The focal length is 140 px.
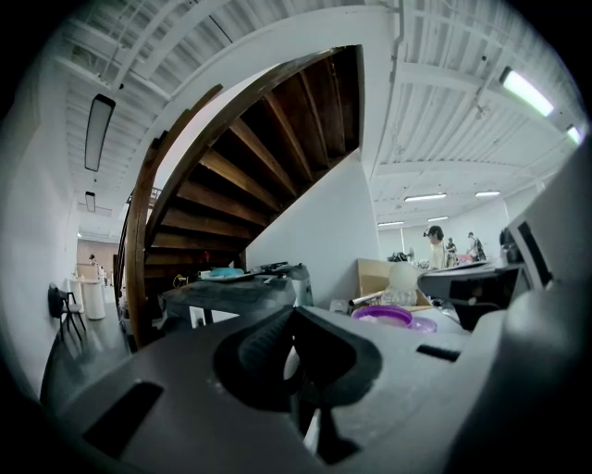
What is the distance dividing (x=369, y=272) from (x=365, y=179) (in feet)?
3.717

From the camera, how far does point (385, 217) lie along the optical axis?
14.972 ft

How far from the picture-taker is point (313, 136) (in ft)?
3.588

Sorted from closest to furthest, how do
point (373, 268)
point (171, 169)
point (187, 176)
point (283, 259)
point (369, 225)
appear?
point (187, 176) → point (171, 169) → point (373, 268) → point (369, 225) → point (283, 259)

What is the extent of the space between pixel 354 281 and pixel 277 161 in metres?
1.518

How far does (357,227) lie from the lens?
5.064 ft

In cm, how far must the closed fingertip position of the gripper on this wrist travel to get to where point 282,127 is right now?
109.9

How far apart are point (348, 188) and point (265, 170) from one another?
1.031 meters

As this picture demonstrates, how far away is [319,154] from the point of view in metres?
1.336

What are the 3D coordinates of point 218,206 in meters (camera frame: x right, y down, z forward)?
(-0.627, -0.257, 1.080)

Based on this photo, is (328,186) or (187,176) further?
(328,186)

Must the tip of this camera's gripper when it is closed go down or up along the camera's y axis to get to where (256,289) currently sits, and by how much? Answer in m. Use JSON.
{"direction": "down", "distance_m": 0.154}

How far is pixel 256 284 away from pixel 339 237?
123.5 centimetres

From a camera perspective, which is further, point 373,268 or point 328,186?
point 328,186

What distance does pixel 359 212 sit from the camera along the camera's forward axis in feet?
5.094

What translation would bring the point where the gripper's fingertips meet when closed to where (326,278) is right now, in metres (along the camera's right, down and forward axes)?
(0.387, 0.427, 1.468)

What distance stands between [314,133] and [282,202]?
0.895 m

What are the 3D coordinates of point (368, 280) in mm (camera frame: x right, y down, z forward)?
(740, 421, 1244)

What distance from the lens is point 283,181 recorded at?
4.346 feet

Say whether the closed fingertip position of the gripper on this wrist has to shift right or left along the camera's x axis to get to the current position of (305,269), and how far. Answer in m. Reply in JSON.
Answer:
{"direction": "right", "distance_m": 0.114}

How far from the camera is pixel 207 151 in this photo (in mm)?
720

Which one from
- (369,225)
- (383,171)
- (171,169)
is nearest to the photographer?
(171,169)

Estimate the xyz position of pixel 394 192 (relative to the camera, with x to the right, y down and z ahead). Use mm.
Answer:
(2562, -1148, 2995)

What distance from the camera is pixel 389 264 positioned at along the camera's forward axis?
53.22 inches

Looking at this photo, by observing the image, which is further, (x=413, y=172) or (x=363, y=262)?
(x=413, y=172)

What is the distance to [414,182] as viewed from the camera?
246.0 cm

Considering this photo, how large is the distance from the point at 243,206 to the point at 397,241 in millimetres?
5997
